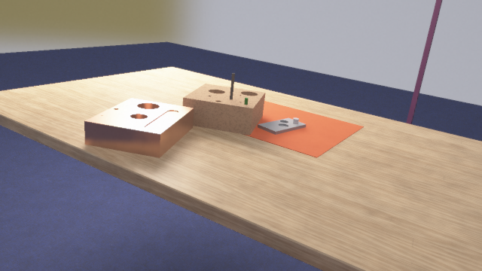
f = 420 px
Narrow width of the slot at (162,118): 2.7 centimetres
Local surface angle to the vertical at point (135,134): 1 degree
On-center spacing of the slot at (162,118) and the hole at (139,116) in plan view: 5.1 centimetres
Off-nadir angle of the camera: 71 degrees
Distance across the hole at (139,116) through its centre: 3.8 centimetres
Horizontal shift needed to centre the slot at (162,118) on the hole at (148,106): 9.8 centimetres
